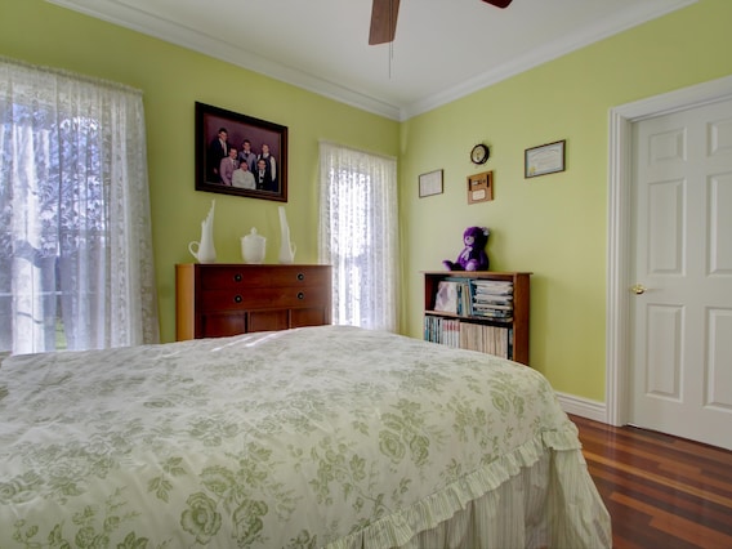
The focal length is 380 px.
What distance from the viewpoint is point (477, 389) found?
110 cm

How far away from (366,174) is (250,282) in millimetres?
1710

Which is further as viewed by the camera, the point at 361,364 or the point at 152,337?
the point at 152,337

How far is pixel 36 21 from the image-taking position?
217cm

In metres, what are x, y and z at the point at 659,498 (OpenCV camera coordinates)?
(1.31, 1.00, 1.69)

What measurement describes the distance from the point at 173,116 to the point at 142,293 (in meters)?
1.23

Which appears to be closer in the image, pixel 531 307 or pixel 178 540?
pixel 178 540

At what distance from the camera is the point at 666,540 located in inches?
56.4

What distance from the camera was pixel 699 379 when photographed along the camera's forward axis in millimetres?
2257

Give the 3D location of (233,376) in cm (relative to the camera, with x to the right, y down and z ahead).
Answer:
(-40, 31, 115)

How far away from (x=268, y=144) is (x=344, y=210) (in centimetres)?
87

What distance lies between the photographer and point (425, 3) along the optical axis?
233 cm

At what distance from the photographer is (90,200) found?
2.28 metres

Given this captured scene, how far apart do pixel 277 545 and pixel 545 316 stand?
8.90 ft

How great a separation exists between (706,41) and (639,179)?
2.61 ft

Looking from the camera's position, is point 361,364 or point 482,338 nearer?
point 361,364

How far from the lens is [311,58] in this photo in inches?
118

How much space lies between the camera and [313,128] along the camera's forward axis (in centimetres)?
336

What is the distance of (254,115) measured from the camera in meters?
3.01

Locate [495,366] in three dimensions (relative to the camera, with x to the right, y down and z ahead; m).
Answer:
(0.43, 0.30, 1.25)

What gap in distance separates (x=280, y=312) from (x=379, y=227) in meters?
1.50

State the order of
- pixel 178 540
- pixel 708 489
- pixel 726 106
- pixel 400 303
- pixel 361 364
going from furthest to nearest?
1. pixel 400 303
2. pixel 726 106
3. pixel 708 489
4. pixel 361 364
5. pixel 178 540

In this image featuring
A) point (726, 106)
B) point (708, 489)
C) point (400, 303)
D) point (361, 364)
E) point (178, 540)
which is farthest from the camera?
point (400, 303)
